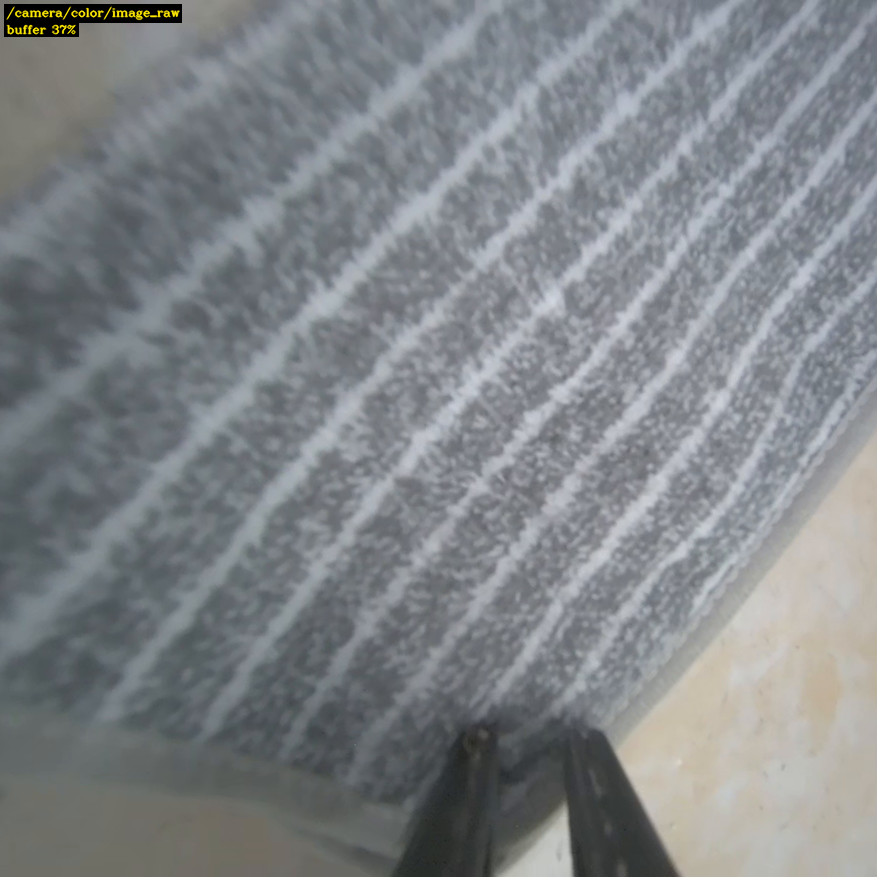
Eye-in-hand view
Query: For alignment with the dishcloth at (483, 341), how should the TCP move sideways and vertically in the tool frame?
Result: The offset is 0.2 in left and 2.6 in up.
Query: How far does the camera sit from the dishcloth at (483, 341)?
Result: 3.3 in from the camera.
